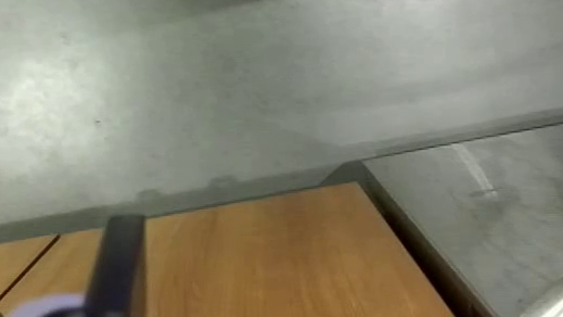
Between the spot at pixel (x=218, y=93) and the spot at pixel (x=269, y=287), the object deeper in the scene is the spot at pixel (x=218, y=93).
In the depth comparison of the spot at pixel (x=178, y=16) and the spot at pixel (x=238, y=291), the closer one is the spot at pixel (x=238, y=291).
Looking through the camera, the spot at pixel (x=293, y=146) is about 1.33 m away.
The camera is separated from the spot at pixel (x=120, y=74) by 1.31 m.
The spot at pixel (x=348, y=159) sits 1.34 m from the camera.
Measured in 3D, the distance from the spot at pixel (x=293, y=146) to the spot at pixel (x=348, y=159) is 0.09 m.
